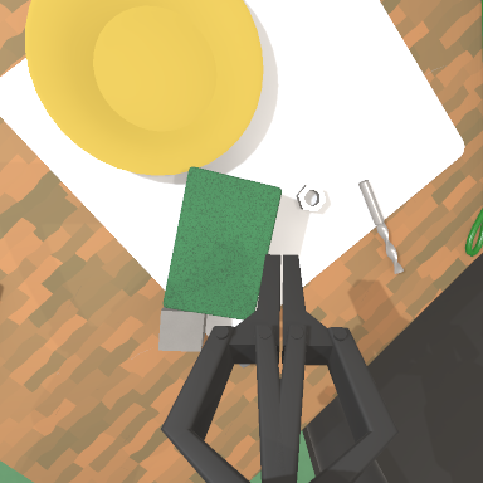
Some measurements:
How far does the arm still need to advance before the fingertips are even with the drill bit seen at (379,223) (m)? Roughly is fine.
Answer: About 0.09 m
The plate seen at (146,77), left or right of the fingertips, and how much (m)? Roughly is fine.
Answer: 0.10 m to the left
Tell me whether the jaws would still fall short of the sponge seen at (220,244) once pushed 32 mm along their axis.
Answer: Yes
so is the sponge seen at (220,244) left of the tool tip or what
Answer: Yes
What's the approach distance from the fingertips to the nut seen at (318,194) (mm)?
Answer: About 100 mm
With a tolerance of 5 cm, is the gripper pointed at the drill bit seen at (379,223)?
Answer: No
